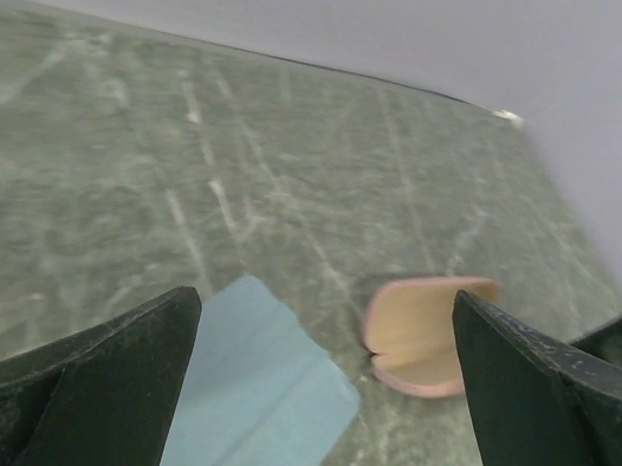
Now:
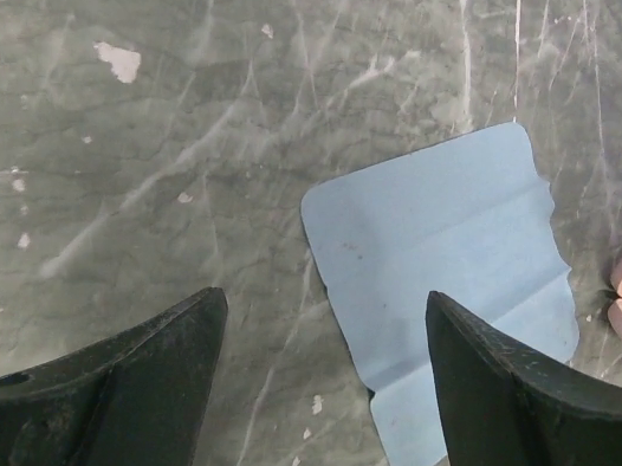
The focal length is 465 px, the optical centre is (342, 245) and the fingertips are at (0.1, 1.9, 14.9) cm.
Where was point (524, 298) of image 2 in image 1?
[297, 389]
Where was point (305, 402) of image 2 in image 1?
out of view
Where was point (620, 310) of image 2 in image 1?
[376, 364]
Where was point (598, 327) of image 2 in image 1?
[374, 381]
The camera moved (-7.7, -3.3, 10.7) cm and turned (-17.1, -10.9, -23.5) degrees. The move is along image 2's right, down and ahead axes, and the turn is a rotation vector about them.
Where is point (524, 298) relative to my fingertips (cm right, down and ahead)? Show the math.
Match in image 1: (297, 389)
Lens distortion: small
Corrected for the turn = (297, 389) rotated by (17.1, 10.9, 23.5) degrees = (360, 238)
Disparity in x = 360 − 524 = -164 px
Pixels from centre = 360 − 342 = 18 px
Depth = (focal length × move right − pixels from centre × move ahead) ÷ disparity = (465 × (-7.7) − 18 × 10.7) ÷ (-164) = (-3580.5 − 192.6) ÷ (-164) = -3773.1 ÷ (-164) = 23.0 cm
Right of the camera = (x − centre x) × depth ÷ focal length = (524 − 342) × 23.0 ÷ 465 = 9.0 cm
Down from the camera = (y − centre y) × depth ÷ focal length = (298 − 245) × 23.0 ÷ 465 = 2.6 cm
From the fingertips = (right, down, depth) − fingertips = (9.0, 2.6, 23.0) − (0.1, 1.9, 14.9) = (8.9, 0.7, 8.1) cm
Would the fingertips close on that exact spot? no
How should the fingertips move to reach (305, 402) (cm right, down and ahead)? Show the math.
Match in image 1: out of view, so can't triangulate
Depth ≈ 17.2 cm
Right of the camera = (x − centre x) × depth ÷ focal length = (305 − 342) × 17.2 ÷ 465 = -1.4 cm
Down from the camera = (y − centre y) × depth ÷ focal length = (402 − 245) × 17.2 ÷ 465 = 5.8 cm
From the fingertips = (right, down, depth) − fingertips = (-1.4, 5.8, 17.2) − (0.1, 1.9, 14.9) = (-1.5, 3.9, 2.3) cm
Would the fingertips close on that exact spot? no
